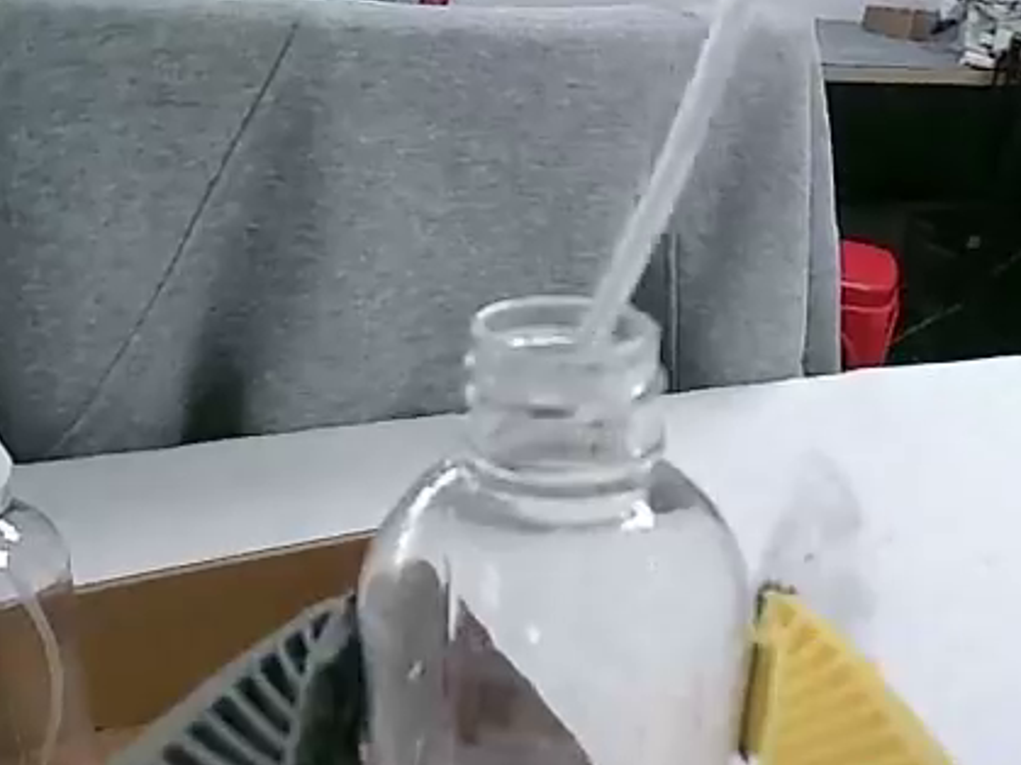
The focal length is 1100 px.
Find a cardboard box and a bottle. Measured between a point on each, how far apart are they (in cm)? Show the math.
Cardboard box: at (157, 632), depth ≈ 34.8 cm
Bottle: at (556, 602), depth ≈ 11.0 cm
Offset across the image ≈ 12.6 cm
Depth offset = 34.8 - 11.0 = 23.8 cm
Straight-line distance = √(offset across the image² + depth offset²) = √(12.6² + 23.8²) = 26.9 cm
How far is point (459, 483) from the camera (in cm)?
11.4
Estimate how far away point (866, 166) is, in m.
2.62
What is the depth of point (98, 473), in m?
0.51
